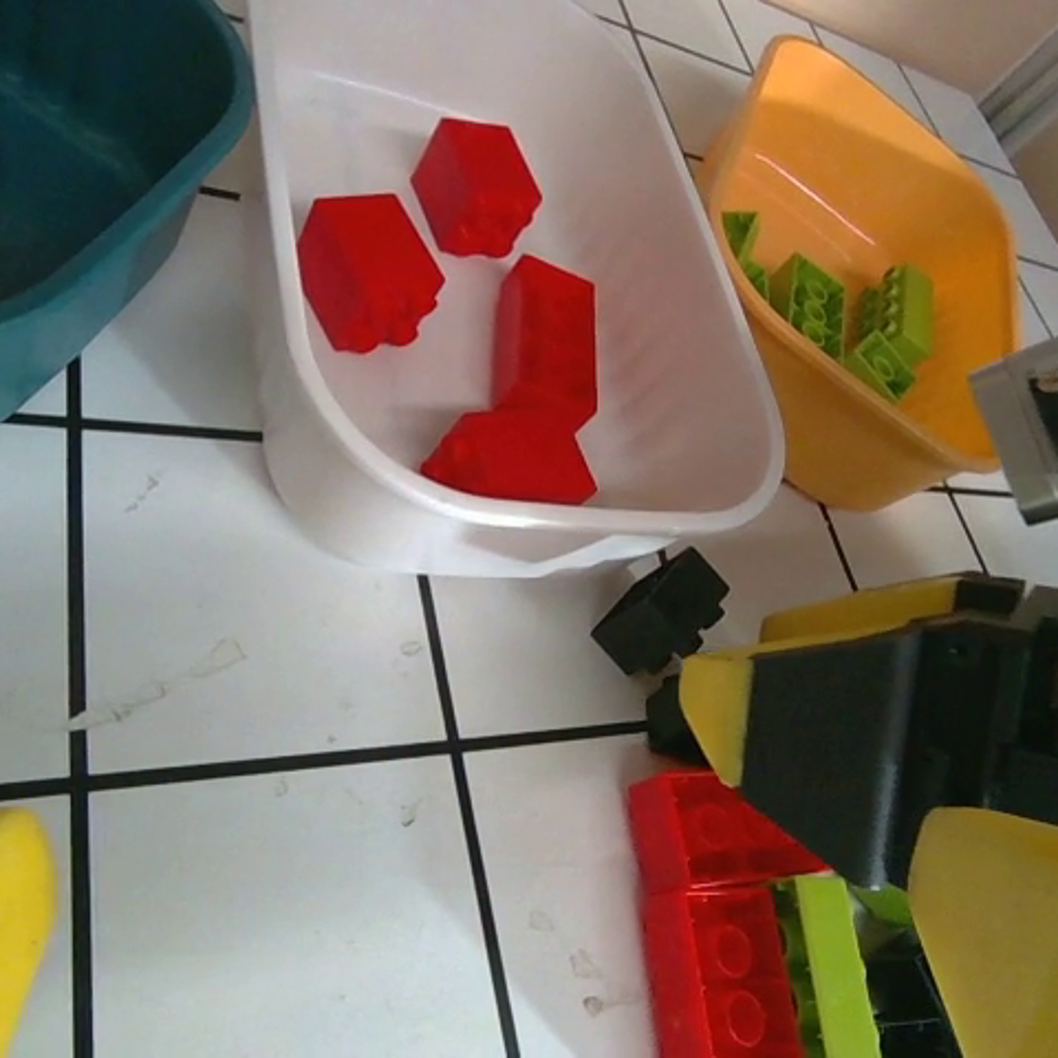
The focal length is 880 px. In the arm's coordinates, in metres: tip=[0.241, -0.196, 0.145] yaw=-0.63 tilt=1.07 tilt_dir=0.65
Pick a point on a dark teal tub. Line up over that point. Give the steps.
Dark teal tub: at (115, 98)
Going straight down, the gripper lands at: (198, 956)
Offset right in the picture: about -0.071 m
Offset up in the picture: about 0.239 m
Picture right, in the arm's axes = (cos(yaw), sin(yaw)) = (cos(-0.63), sin(-0.63)) = (0.808, -0.589)
Picture up, in the arm's axes = (-sin(yaw), cos(yaw)) = (0.589, 0.808)
Move = offset right * picture right + offset up * picture up = -0.071 * (0.808, -0.589) + 0.239 * (0.589, 0.808) = (0.083, 0.235) m
New position = tip + move = (0.241, -0.196) + (0.083, 0.235) = (0.324, 0.039) m
Length of the move = sqrt(0.083^2 + 0.235^2) = 0.249 m
Lined up before moving (within 0.02 m)? 0.249 >= 0.02, so no
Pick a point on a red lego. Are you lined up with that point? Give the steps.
Red lego: at (371, 276)
Going straight down, the gripper lands at: (198, 956)
Offset right in the picture: about 0.015 m
Offset up in the picture: about 0.190 m
Picture right, in the arm's axes = (cos(yaw), sin(yaw)) = (cos(-0.63), sin(-0.63)) = (0.808, -0.589)
Picture up, in the arm's axes = (-sin(yaw), cos(yaw)) = (0.589, 0.808)
Move = offset right * picture right + offset up * picture up = 0.015 * (0.808, -0.589) + 0.190 * (0.589, 0.808) = (0.124, 0.145) m
New position = tip + move = (0.241, -0.196) + (0.124, 0.145) = (0.365, -0.051) m
Length of the move = sqrt(0.124^2 + 0.145^2) = 0.191 m
Lined up (within 0.02 m)? 0.191 >= 0.02, so no
